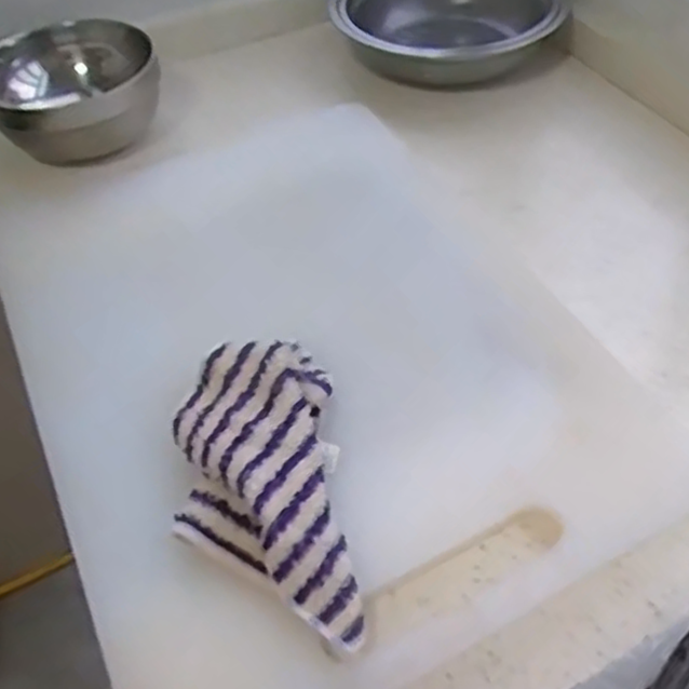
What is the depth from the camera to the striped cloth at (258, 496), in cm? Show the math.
Opposite edges: (291, 341), (336, 653)
Actual size parallel to the image plane ≈ 18.1 cm
Size in the image = sqrt((336 - 291)^2 + (653 - 341)^2) = 315 px
Focal length ≈ 780 px
Distance from the camera = focal length * actual size / size in the image = 780 * 18.1 / 315 = 44.8 cm
